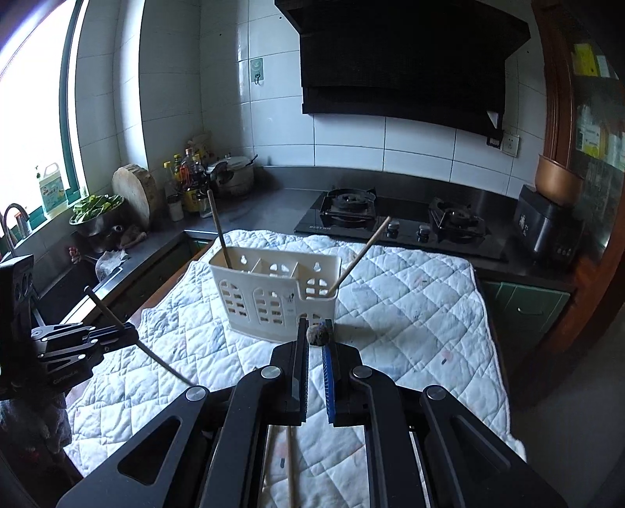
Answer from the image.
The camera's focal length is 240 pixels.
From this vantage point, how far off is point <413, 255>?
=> Approx. 23.5 in
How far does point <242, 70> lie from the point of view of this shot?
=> Approx. 34.7 in
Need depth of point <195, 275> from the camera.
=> Approx. 22.0 in
